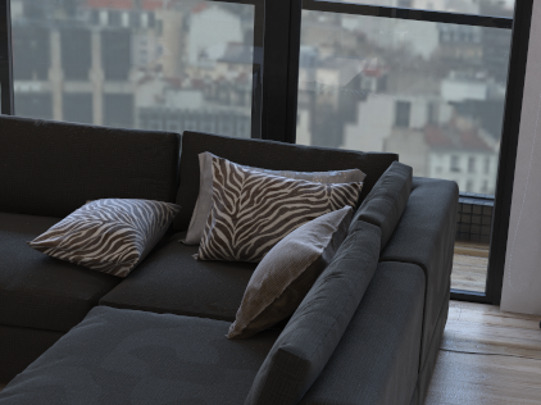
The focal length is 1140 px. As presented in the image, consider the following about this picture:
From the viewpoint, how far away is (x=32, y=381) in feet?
9.47

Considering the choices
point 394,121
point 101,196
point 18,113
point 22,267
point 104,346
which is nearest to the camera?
point 104,346

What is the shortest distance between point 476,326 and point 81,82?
1.86m

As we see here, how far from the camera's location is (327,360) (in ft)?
8.13

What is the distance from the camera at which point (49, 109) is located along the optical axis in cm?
481

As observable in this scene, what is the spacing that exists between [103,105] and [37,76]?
0.29 meters

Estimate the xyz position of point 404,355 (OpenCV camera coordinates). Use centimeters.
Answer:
(34, 39, 283)

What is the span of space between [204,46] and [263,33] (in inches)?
9.6

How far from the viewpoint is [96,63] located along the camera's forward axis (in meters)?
4.70

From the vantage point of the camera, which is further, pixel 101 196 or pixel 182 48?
pixel 182 48

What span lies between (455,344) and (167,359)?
4.81 feet

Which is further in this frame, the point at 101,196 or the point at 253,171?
the point at 101,196

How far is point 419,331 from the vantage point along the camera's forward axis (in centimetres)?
318

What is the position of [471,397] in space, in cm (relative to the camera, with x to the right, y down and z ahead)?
(66, 65, 369)

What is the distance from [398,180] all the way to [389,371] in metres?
1.17

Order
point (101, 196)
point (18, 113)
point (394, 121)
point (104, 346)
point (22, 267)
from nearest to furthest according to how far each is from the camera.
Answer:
point (104, 346)
point (22, 267)
point (101, 196)
point (394, 121)
point (18, 113)

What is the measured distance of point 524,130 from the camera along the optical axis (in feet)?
13.9

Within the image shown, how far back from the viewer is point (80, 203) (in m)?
4.16

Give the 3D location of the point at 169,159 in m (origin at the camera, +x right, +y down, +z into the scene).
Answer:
(-0.35, -0.15, 4.13)

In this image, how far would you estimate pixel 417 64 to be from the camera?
438 cm

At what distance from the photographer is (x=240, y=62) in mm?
4552

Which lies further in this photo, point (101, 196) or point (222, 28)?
point (222, 28)

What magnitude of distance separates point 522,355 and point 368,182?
2.79ft
